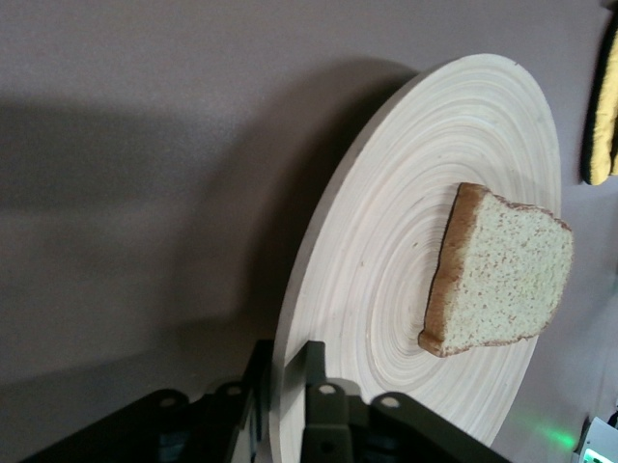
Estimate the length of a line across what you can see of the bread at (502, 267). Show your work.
Real size ≈ 10.6 cm
Edges: (480, 346), (520, 205)
Apparent size = √((520 - 480)² + (346 - 205)²) = 147 px
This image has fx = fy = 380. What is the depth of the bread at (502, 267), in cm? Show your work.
Depth = focal length · real size / apparent size = 380 · 10.6 / 147 = 27.4 cm
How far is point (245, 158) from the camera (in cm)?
15.8
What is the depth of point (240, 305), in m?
0.170
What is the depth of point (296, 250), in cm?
18.7
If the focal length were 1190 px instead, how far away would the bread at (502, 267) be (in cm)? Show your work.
Depth = focal length · real size / apparent size = 1190 · 10.6 / 147 = 85.8 cm
